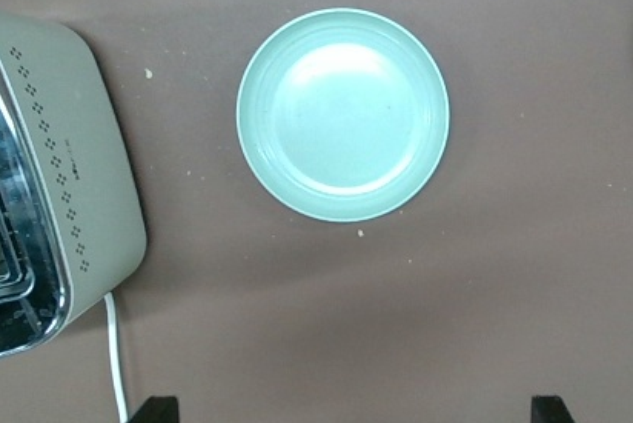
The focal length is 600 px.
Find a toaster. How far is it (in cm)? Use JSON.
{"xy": [13, 154], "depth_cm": 39.3}
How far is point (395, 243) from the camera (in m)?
0.605
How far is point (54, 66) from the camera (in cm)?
46.1
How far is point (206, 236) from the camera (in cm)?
59.1
